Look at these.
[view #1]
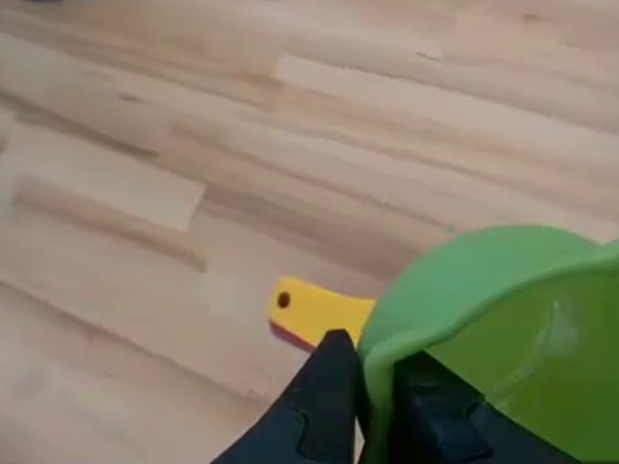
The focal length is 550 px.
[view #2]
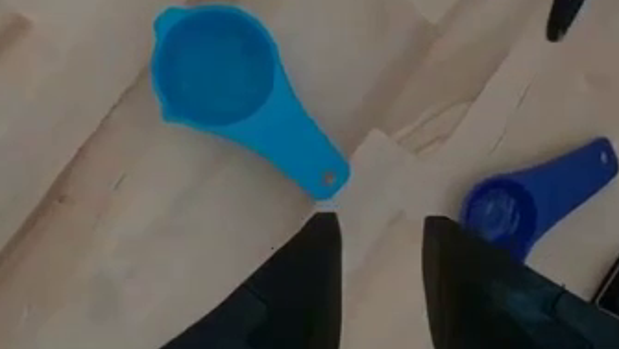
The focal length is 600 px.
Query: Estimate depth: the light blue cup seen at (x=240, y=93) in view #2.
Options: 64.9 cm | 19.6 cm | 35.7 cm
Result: 35.7 cm
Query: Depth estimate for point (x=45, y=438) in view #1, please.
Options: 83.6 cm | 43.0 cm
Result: 43.0 cm
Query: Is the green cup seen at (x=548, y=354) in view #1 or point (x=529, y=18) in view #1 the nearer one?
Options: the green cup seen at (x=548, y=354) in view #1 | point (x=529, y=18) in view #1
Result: the green cup seen at (x=548, y=354) in view #1
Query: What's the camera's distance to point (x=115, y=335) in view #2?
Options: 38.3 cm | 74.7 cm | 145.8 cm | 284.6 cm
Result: 38.3 cm
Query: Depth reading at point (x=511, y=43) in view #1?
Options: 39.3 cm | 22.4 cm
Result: 39.3 cm
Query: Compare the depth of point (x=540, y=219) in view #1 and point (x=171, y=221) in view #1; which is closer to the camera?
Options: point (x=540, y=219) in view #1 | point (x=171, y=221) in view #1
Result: point (x=540, y=219) in view #1
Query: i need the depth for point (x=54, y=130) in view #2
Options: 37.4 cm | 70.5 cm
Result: 37.4 cm
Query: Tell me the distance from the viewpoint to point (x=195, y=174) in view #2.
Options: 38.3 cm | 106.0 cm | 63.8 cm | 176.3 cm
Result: 38.3 cm
